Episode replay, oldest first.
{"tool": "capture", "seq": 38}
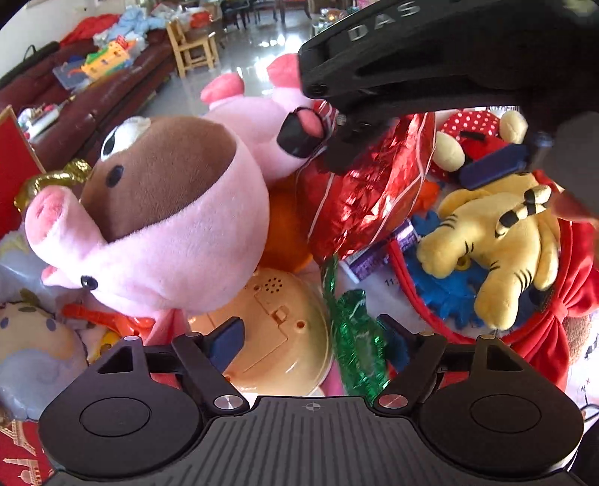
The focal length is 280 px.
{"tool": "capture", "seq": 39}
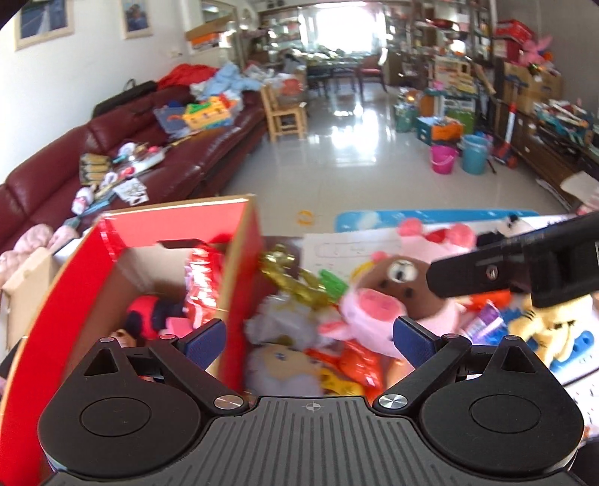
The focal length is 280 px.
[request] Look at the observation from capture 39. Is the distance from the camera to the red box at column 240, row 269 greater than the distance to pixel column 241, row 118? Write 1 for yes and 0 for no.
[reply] 0
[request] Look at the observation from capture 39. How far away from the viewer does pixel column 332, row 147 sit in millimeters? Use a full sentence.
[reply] Pixel column 332, row 147 is at a depth of 2317 mm.
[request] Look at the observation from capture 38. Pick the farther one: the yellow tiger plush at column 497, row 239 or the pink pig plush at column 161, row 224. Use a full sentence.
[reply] For the yellow tiger plush at column 497, row 239 versus the pink pig plush at column 161, row 224, the deeper object is the yellow tiger plush.
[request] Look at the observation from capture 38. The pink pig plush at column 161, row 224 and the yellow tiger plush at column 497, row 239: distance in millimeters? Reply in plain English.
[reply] Straight-line distance, the pink pig plush at column 161, row 224 to the yellow tiger plush at column 497, row 239: 227 mm.
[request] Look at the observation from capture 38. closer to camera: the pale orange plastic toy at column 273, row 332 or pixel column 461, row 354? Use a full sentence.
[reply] For the pale orange plastic toy at column 273, row 332 versus pixel column 461, row 354, closer to the camera is pixel column 461, row 354.
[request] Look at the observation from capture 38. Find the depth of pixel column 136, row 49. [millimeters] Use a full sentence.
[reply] The camera's distance to pixel column 136, row 49 comes out to 1254 mm.
